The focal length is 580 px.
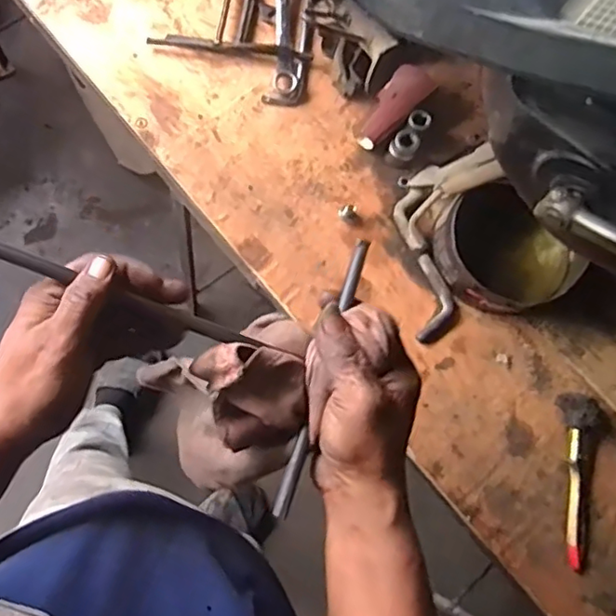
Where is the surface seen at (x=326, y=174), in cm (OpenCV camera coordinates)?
(1.5, -16.1, 69.3)

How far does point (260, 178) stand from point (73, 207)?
0.860 metres

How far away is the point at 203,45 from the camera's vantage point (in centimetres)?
70.3

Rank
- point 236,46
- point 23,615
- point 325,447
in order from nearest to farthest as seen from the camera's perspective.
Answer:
point 23,615, point 325,447, point 236,46

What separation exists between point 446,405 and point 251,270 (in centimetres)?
25.0

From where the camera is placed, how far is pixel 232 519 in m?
1.192

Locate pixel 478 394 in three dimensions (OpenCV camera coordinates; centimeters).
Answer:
(17.0, 8.6, 66.0)

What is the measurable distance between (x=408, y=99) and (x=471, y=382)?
325mm

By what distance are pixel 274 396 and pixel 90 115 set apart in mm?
1238

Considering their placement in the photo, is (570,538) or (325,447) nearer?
(325,447)

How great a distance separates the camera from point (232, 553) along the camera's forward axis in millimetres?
404

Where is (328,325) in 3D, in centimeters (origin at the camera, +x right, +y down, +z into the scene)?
(0.9, 0.9, 38.3)

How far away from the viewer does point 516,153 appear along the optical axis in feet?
1.378

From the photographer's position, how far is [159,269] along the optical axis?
4.340 ft

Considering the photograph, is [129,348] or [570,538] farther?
[570,538]

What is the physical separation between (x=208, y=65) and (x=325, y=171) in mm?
200

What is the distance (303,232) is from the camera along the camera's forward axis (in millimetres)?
671

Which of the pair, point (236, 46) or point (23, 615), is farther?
point (236, 46)

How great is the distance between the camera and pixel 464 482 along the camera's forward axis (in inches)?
25.01

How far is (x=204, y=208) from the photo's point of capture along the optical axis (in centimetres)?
66.1

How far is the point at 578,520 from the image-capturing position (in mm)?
629

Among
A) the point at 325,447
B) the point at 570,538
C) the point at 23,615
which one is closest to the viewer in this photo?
the point at 23,615

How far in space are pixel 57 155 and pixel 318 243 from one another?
0.989 m
